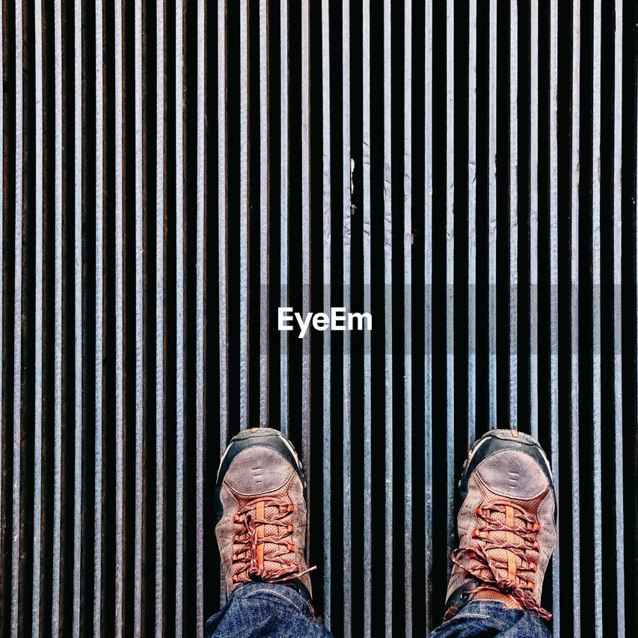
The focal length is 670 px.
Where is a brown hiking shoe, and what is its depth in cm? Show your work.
Pixel: (503, 523)
Opposite edges: (497, 600), (512, 431)
Span in the image = √((512 - 497)² + (600 - 431)²) = 170 px
Real span ≈ 19.0 cm
Depth = focal length × real span / span in the image = 670 × 19.0 / 170 = 74.9 cm
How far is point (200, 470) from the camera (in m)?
0.748
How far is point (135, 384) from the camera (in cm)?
75.4
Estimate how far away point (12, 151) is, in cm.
75.9
